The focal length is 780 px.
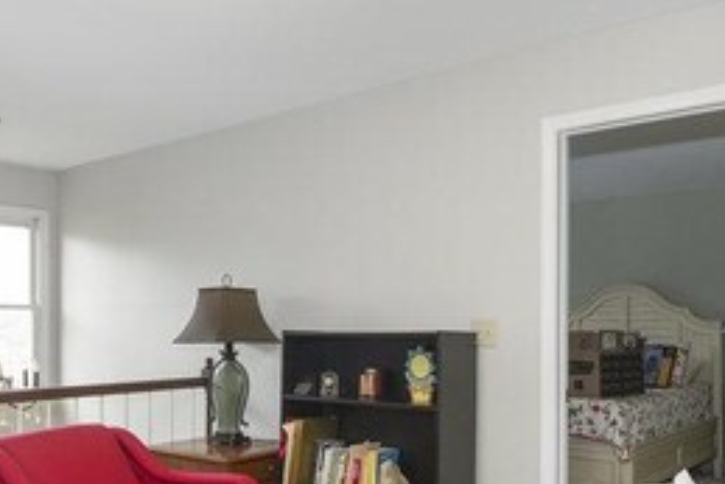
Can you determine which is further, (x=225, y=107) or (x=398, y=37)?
(x=225, y=107)

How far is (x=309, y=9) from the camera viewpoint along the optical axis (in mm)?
3082

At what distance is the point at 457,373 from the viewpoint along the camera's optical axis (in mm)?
3407

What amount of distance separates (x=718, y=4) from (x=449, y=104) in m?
1.19

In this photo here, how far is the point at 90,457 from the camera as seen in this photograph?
3.18 meters

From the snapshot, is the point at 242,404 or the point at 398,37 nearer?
the point at 398,37

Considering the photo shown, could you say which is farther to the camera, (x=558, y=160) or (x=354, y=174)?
(x=354, y=174)

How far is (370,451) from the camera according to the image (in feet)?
11.5

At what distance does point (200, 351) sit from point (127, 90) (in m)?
1.75

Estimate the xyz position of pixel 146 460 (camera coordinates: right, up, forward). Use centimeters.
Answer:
(-98, -99, 337)

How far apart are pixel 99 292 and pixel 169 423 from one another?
1309 millimetres

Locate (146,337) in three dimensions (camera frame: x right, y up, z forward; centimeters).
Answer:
(-149, -67, 523)

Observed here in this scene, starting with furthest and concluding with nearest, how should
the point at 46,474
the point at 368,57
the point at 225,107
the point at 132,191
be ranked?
the point at 132,191 → the point at 225,107 → the point at 368,57 → the point at 46,474

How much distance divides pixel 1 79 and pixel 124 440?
1.92m

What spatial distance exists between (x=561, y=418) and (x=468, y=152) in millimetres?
1274

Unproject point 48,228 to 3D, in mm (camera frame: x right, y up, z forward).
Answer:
(-2444, 85, 5979)

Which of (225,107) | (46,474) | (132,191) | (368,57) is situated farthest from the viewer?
(132,191)

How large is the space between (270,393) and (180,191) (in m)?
1.51

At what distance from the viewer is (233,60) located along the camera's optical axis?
12.0 feet

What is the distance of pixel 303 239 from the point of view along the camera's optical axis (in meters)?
4.31

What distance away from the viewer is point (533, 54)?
3507mm

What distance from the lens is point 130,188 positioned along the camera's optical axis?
5443mm

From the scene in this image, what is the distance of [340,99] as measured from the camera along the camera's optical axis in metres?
4.22
